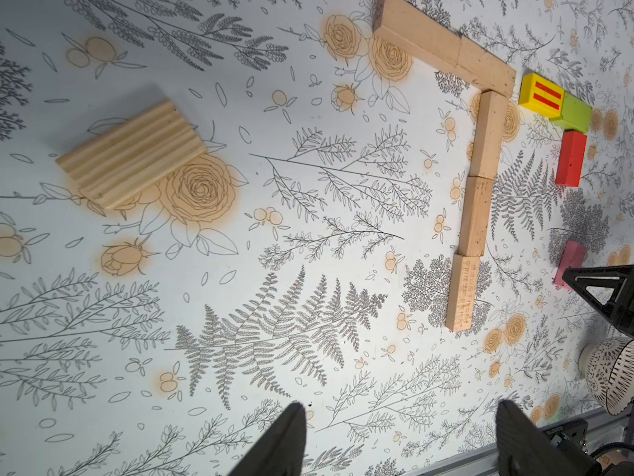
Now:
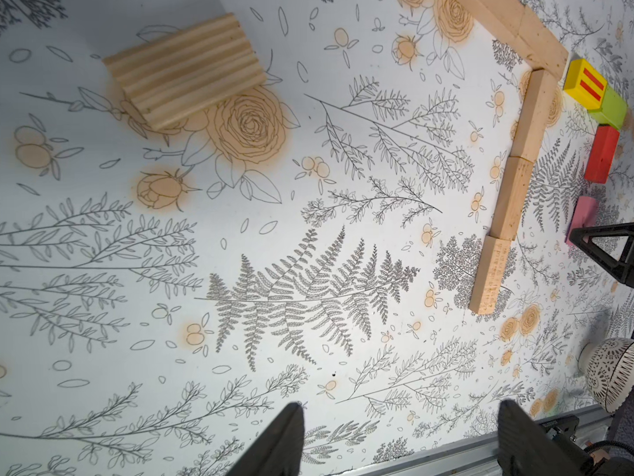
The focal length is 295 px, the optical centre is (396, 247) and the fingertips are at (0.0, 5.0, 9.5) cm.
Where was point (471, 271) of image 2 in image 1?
[443, 290]
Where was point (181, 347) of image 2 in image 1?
[156, 395]
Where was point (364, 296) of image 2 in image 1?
[332, 327]
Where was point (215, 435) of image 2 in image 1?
[197, 472]
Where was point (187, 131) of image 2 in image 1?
[141, 204]
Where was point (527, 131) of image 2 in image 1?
[481, 151]
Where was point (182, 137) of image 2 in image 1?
[137, 210]
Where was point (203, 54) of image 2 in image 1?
[146, 139]
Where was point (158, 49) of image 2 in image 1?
[105, 142]
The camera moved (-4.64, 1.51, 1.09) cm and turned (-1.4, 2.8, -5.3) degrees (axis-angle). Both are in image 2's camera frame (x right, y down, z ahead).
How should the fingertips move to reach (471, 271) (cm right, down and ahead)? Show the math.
Same point in image 1: (443, 290)
Lens distortion: small
With the camera's turn undone = (443, 290) rotated by (1.4, -2.8, 5.3) degrees = (424, 286)
Disparity in x = 424 - 471 = -47 px
Pixels from centre = 424 - 396 = 28 px
Depth = (focal length × move right - pixels from centre × move ahead) / disparity = (295 × (-4.64) - 28 × 1.09) / (-47) = (-1368.8 - 30.52) / (-47) = -1399.32 / (-47) = 29.8 cm
Right of the camera = (x - centre x) × depth / focal length = (471 - 396) × 29.8 / 295 = 7.6 cm
Down from the camera = (y - centre y) × depth / focal length = (271 - 247) × 29.8 / 295 = 2.4 cm
Offset = (right, down, depth) - fingertips = (7.6, 2.4, 29.8) - (0.0, 5.0, 9.5) = (7.6, -2.6, 20.3) cm
If I closed now, would that point be between the fingertips? no
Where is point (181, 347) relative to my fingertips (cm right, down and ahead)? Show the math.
Same point in image 1: (156, 395)
Lens distortion: small
With the camera's turn undone = (156, 395) rotated by (1.4, -2.8, 5.3) degrees = (121, 368)
Disparity in x = 121 - 181 = -60 px
Pixels from centre = 121 - 396 = -275 px
Depth = (focal length × move right - pixels from centre × move ahead) / disparity = (295 × (-4.64) - (-275) × 1.09) / (-60) = (-1368.8 - (-299.75)) / (-60) = -1069.05 / (-60) = 17.8 cm
Right of the camera ≈ -13.0 cm
Down from the camera ≈ 5.7 cm
Offset = (right, down, depth) - fingertips = (-13.0, 5.7, 17.8) - (0.0, 5.0, 9.5) = (-13.0, 0.7, 8.3) cm
If I closed now, would that point be between the fingertips? no
